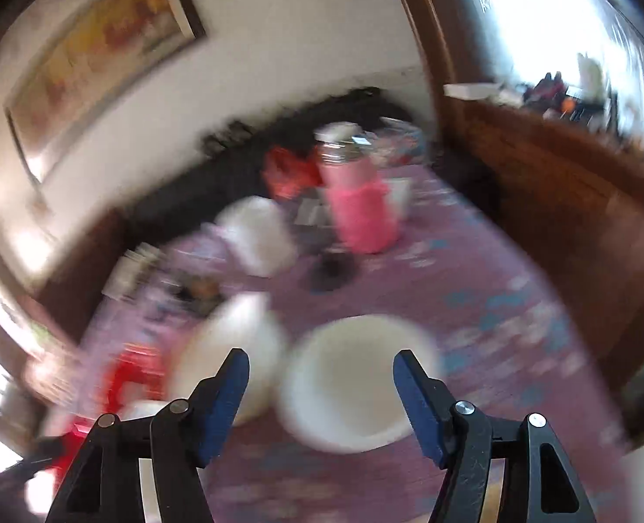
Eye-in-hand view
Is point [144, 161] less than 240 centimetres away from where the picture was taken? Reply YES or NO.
YES.

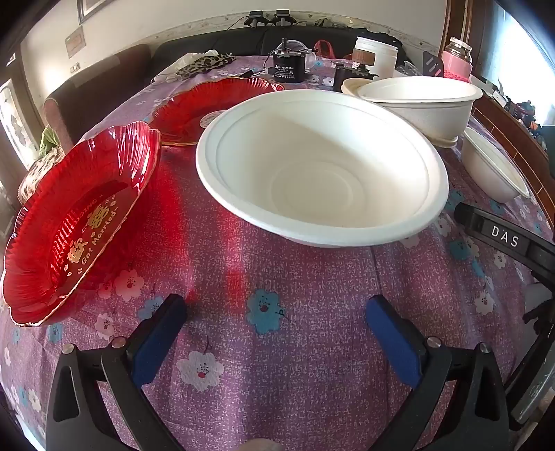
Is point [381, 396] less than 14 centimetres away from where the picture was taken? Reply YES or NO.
YES.

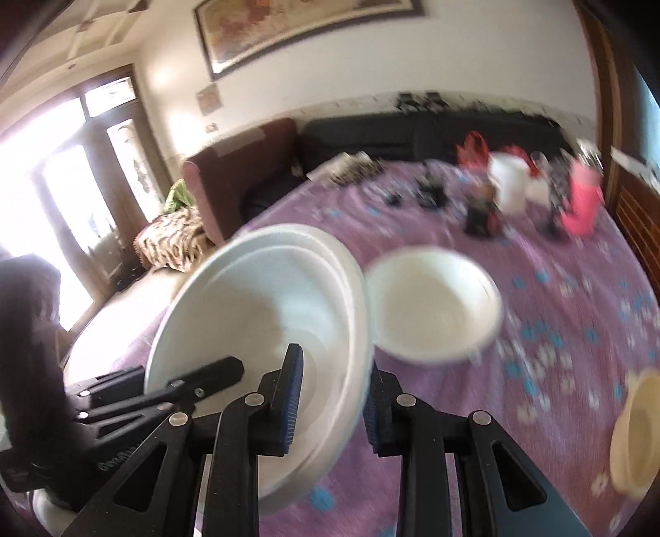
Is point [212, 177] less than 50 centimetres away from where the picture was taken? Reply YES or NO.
NO.

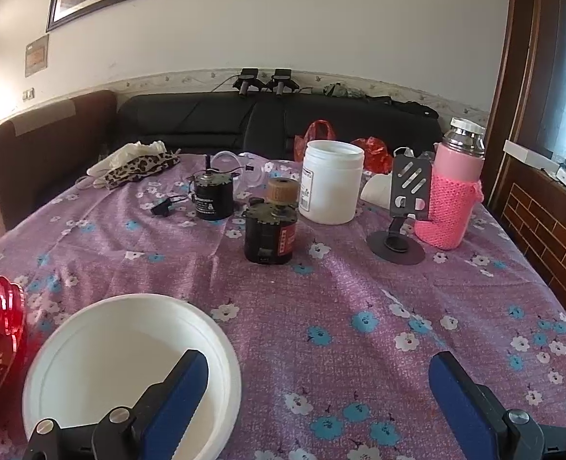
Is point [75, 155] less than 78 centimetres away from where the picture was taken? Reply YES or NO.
NO.

